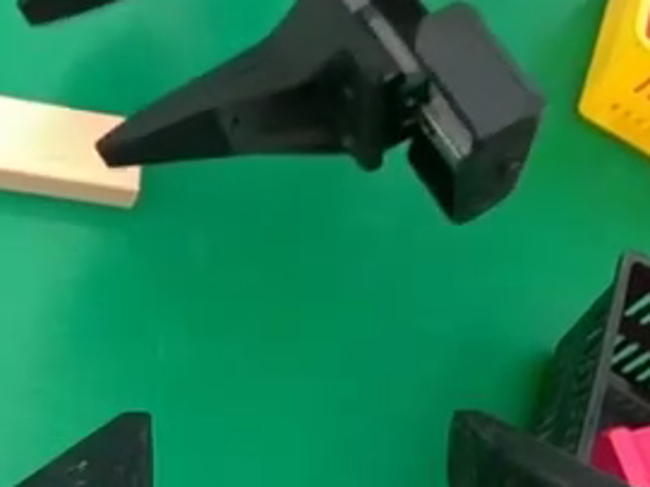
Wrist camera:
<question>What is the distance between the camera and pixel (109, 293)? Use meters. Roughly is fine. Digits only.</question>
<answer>0.26</answer>
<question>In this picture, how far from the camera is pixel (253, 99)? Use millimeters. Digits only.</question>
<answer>207</answer>
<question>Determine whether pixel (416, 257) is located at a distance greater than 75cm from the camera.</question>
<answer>no</answer>
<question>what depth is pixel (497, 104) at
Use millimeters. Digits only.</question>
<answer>179</answer>
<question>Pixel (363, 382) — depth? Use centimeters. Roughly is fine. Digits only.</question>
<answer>28</answer>
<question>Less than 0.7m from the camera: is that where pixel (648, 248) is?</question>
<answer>yes</answer>
